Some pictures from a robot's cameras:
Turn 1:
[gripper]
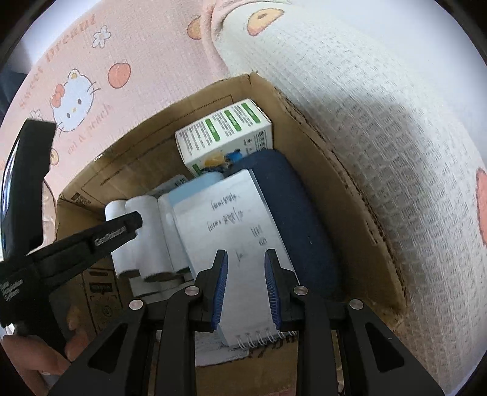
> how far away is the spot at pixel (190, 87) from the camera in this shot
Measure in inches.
About 13.8 inches
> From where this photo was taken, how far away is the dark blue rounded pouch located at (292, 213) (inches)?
About 5.8 inches
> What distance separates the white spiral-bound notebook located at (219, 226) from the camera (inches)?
About 5.9 inches
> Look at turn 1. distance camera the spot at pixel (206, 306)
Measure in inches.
About 2.7 inches
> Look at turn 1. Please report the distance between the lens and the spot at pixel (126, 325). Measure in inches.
About 2.0 inches
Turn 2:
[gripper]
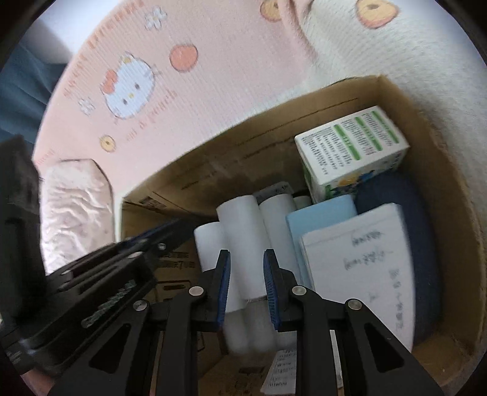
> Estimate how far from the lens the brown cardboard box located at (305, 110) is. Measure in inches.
About 5.2 inches
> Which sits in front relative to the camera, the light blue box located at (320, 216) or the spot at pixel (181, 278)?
The light blue box located at (320, 216)
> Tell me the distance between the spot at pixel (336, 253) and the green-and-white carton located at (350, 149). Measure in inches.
About 3.1 inches
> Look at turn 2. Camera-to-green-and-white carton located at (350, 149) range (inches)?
About 4.8 inches
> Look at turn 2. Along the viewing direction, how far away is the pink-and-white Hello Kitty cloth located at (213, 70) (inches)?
About 12.2 inches
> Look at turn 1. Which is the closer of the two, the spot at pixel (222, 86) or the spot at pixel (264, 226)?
The spot at pixel (264, 226)
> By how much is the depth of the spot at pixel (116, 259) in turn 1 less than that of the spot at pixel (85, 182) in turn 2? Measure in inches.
12.2 inches
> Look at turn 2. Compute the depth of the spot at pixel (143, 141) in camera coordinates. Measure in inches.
About 17.6 inches
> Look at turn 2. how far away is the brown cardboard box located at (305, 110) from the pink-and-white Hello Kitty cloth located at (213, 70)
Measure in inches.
About 11.2 inches
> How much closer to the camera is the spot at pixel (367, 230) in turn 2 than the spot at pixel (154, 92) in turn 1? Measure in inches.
9.3 inches
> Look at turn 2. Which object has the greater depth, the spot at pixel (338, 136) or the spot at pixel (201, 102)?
The spot at pixel (201, 102)
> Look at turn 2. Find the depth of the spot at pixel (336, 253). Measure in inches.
About 4.6 inches
